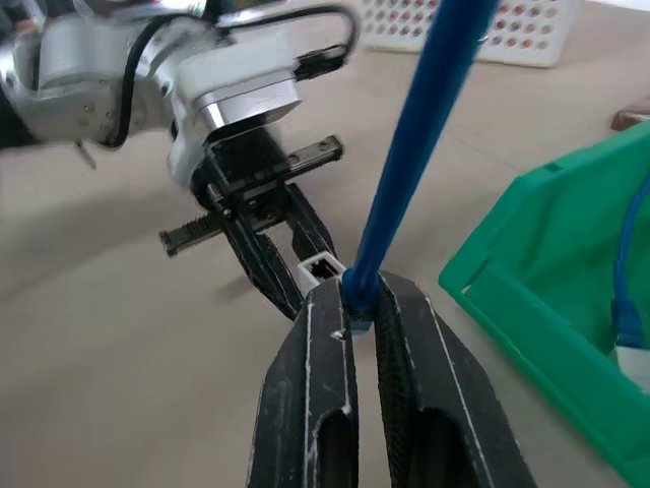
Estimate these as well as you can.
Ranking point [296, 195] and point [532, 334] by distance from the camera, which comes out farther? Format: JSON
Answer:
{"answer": "point [296, 195]"}
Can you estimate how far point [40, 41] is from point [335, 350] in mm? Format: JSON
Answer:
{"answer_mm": 265}
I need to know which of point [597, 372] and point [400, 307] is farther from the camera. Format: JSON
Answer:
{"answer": "point [597, 372]"}
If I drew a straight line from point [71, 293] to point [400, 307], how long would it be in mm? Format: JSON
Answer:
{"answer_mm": 253}
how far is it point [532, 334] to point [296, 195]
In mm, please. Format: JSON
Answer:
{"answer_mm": 130}
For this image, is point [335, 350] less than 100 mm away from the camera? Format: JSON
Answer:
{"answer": true}
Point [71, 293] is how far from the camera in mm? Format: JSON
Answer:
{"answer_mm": 257}
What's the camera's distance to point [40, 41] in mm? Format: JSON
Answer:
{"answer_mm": 227}
